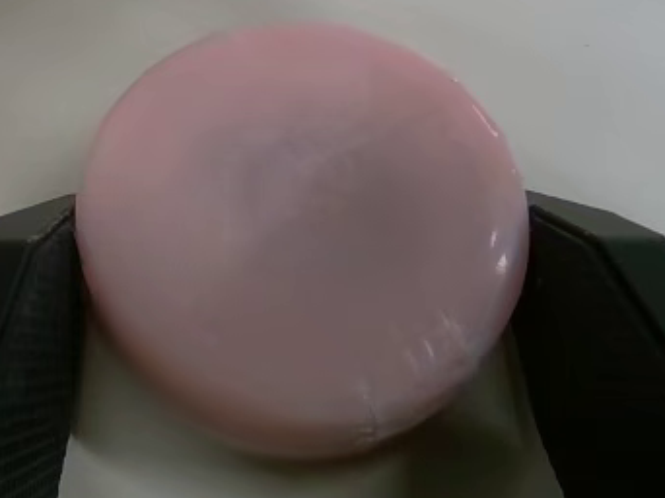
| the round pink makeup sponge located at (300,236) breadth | 1.9 inches |
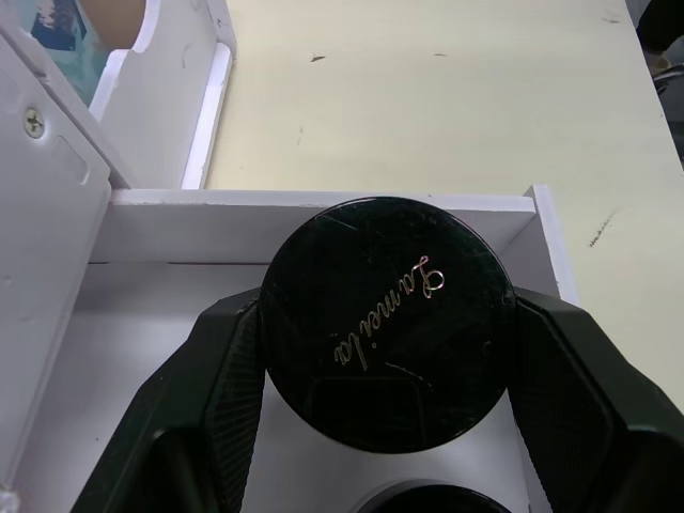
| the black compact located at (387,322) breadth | 1.9 inches |
